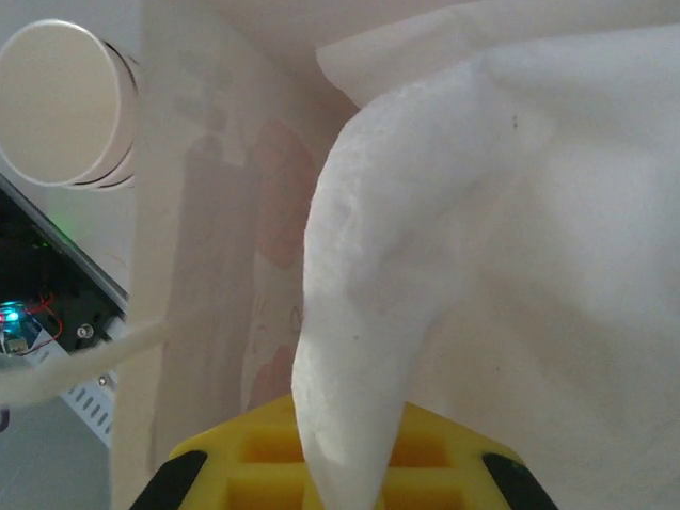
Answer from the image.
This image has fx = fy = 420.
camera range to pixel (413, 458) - 7.1 cm.
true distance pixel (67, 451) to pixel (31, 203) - 25.3 cm.
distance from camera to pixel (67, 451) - 42.1 cm.
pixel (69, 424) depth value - 41.6 cm.
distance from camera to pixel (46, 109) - 22.1 cm.
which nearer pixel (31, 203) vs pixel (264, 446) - Pixel (264, 446).
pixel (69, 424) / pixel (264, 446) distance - 45.3 cm.
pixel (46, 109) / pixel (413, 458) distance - 25.2 cm.
